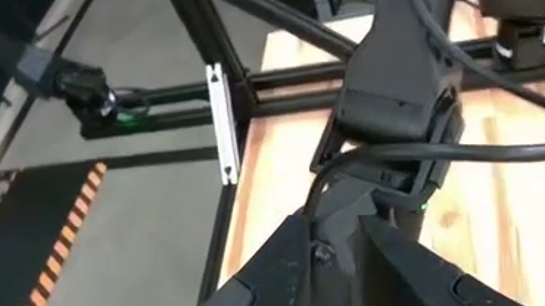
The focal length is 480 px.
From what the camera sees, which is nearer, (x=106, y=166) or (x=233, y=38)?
(x=233, y=38)

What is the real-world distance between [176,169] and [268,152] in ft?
4.319

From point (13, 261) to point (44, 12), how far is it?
171.9cm

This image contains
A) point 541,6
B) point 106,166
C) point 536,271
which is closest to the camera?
point 536,271

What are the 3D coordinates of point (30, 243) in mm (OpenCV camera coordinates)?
(-907, 340, 1828)

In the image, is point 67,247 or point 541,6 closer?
point 541,6

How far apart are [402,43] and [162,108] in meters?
0.525

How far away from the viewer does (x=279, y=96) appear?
0.674m

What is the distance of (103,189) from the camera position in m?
1.949

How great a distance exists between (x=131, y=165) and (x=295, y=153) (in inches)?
58.96

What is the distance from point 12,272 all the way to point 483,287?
199.4 cm

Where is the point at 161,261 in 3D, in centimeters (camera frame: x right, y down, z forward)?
(-37.6, 36.8, 164.2)

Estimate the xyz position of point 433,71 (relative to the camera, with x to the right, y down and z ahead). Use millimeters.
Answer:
(92, -46, 268)

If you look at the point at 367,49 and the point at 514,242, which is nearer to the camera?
the point at 367,49

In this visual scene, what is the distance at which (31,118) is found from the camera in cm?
241.4

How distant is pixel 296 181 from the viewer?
587 mm

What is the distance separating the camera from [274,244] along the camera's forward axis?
0.088 metres

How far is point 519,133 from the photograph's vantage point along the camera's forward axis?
52.5 centimetres

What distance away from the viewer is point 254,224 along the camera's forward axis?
569 mm

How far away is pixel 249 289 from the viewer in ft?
0.232

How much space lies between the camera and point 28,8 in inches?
110.58

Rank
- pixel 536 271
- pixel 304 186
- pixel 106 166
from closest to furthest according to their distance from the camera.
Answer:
pixel 536 271
pixel 304 186
pixel 106 166

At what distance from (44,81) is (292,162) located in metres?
0.357
